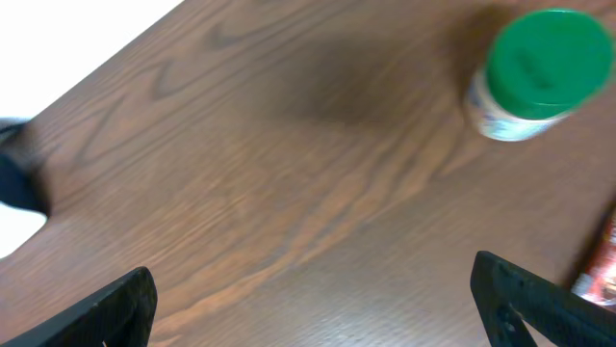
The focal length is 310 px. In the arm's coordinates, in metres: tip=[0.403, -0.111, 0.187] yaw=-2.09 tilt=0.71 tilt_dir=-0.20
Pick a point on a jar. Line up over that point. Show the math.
Jar: at (544, 72)
Going straight down, the gripper lands at: (362, 261)
Offset right in the image ≈ 0.128 m
Offset up in the image ≈ 0.122 m
Image right, in the arm's axes = (cos(yaw), sin(yaw)) = (cos(-2.09), sin(-2.09)) = (-0.496, -0.868)
Image up, in the arm's axes = (-sin(yaw), cos(yaw)) = (0.868, -0.496)
Move = offset right · image right + offset up · image up = 0.128 · (-0.496, -0.868) + 0.122 · (0.868, -0.496) = (0.042, -0.172) m
Goal = tip + move = (0.403, -0.111) + (0.042, -0.172) = (0.445, -0.283) m
Length of the move = √(0.042² + (-0.172)²) = 0.177 m
Lined up already (within 0.02 m)? 0.177 ≥ 0.02, so no
